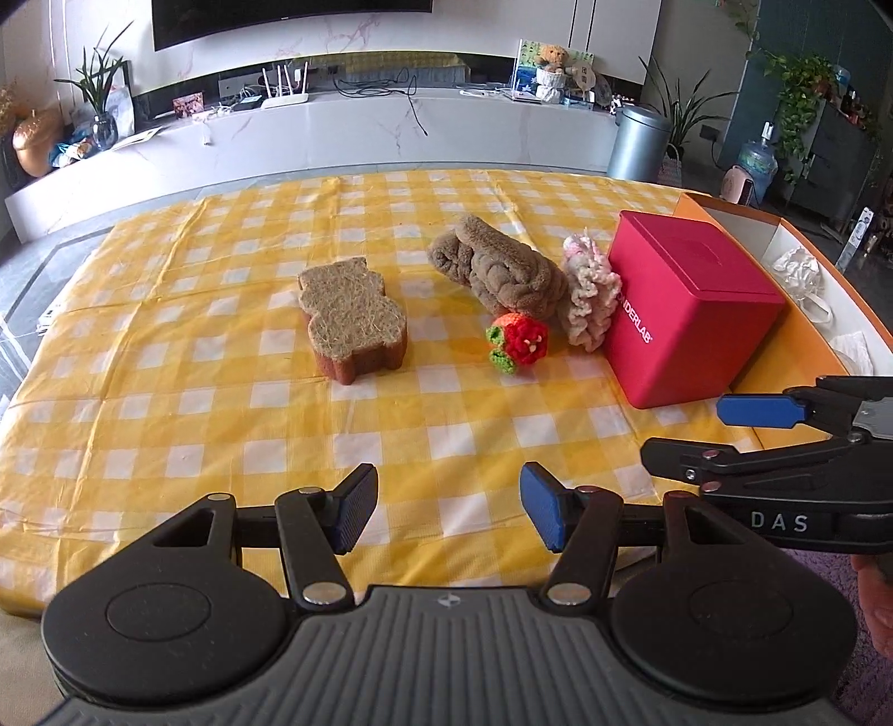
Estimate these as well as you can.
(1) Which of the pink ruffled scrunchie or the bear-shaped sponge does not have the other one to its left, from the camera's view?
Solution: The bear-shaped sponge.
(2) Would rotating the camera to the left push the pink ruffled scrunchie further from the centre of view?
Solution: Yes.
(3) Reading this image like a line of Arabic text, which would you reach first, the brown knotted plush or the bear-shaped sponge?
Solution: The brown knotted plush.
